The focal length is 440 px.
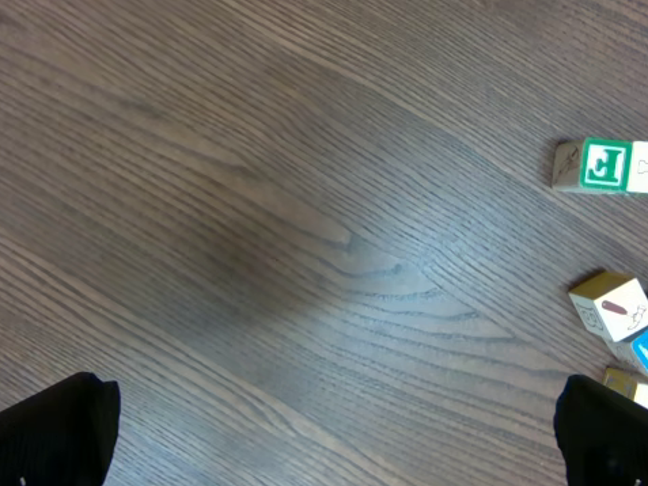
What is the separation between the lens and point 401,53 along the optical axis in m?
0.29

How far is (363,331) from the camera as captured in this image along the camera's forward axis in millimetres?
300

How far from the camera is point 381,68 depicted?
0.29 meters

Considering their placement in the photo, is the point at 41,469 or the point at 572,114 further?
the point at 572,114

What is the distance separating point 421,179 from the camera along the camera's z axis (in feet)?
0.97

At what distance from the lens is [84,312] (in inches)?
11.58

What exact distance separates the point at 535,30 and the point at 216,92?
0.709 ft

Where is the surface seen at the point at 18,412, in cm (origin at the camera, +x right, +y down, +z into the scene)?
(-5.3, 3.0, 7.6)

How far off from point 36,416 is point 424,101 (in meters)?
0.28

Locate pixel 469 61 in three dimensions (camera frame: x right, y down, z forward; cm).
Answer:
(9.6, -12.0, 29.3)

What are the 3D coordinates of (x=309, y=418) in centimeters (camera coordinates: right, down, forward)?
(-1.0, 12.1, 30.3)

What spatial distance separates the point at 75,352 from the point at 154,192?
12.2 centimetres

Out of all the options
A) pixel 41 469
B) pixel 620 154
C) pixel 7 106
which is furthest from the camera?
pixel 7 106

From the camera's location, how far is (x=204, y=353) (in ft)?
0.98

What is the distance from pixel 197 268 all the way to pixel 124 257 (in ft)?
0.16

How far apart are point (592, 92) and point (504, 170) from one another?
0.260 feet

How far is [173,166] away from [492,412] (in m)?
0.28

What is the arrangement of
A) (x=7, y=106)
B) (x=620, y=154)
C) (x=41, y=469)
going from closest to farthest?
1. (x=41, y=469)
2. (x=620, y=154)
3. (x=7, y=106)

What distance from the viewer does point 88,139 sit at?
0.29 m

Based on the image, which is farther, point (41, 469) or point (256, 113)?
point (256, 113)

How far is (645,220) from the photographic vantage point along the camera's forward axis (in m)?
0.30

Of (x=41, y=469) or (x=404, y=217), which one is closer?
(x=41, y=469)

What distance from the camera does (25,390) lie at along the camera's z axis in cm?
29.6
